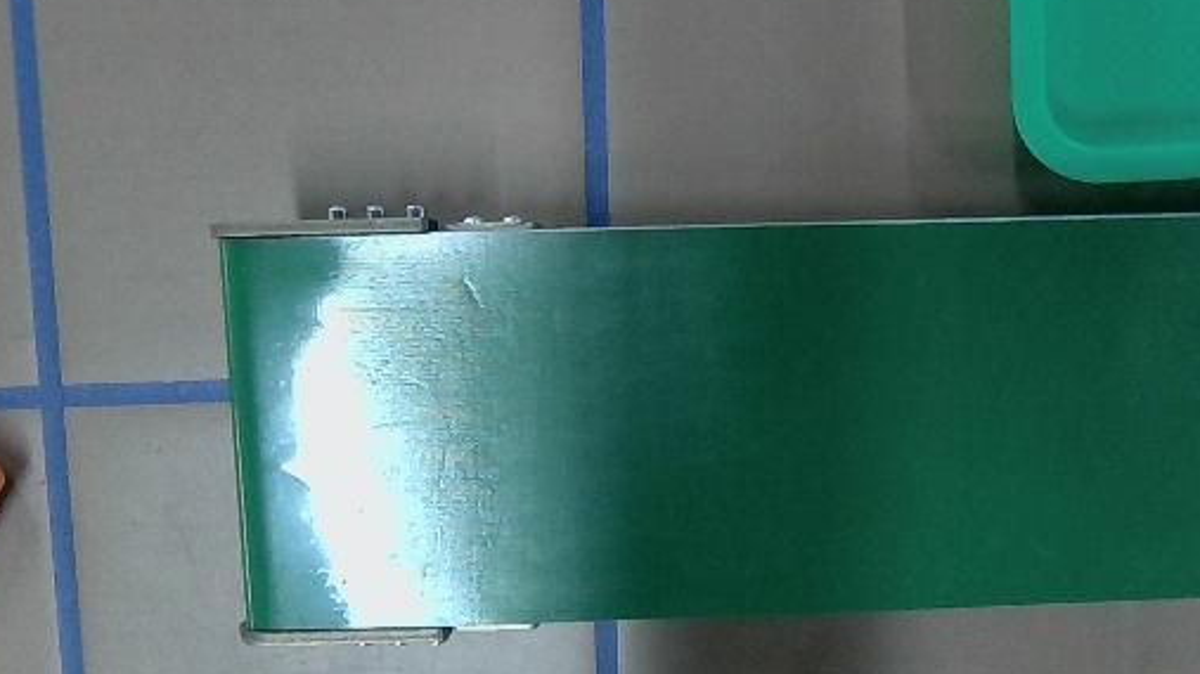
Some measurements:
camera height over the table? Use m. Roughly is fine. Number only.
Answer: 0.48
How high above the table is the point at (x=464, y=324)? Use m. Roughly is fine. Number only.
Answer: 0.07
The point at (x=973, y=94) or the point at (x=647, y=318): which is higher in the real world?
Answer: point at (x=647, y=318)
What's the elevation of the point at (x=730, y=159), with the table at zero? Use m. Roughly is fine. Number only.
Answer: 0.00
